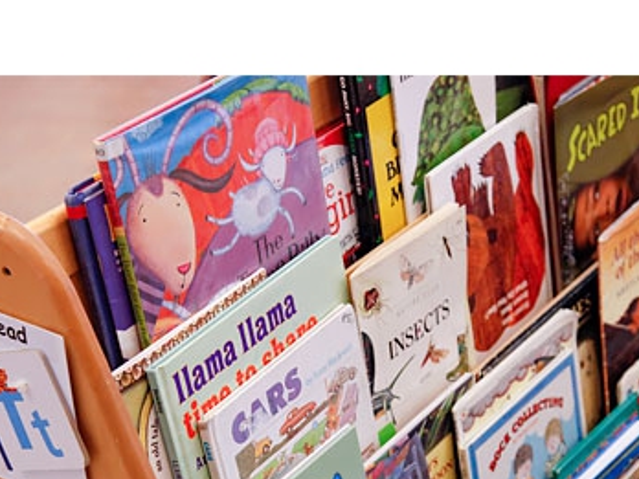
Q1. I want to know how far the point at 100,309 is from the camera.
A1. 1.6 m

Q2. Is the point at 505,404 or is the point at 300,155 the farther one from the camera?
A2. the point at 505,404

Q3. How far do you reckon the point at 300,155 is from the children's picture book at 235,364?
A3. 0.2 m

Q4. Quick one: depth of the children's picture book at 235,364?
A4. 1.7 m

Q5. What is the depth value of the point at 428,366?
A5. 1.9 m

Q6. Please give distance of the point at 100,309 from the point at 505,404.
A6. 0.5 m

